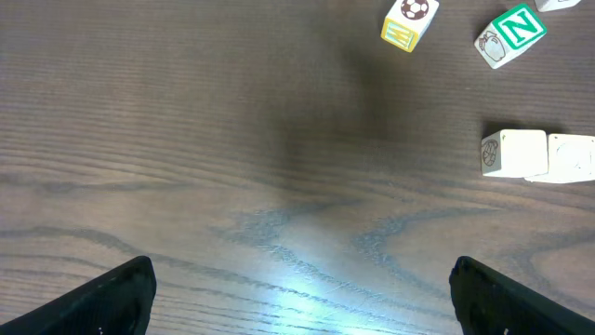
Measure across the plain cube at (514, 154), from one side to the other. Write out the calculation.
Real span ≈ 3.3 cm
Edge pixels: (514, 129), (514, 177)
Apparent span = 177 - 129 = 48 px
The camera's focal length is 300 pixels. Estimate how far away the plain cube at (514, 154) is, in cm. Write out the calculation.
Depth = focal length * real span / apparent span = 300 * 3.3 / 48 = 20.6 cm
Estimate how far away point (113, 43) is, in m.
0.29
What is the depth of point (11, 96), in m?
0.30
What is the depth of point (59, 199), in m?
0.28
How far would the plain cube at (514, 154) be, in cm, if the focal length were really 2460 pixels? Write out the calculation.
Depth = focal length * real span / apparent span = 2460 * 3.3 / 48 = 169.1 cm
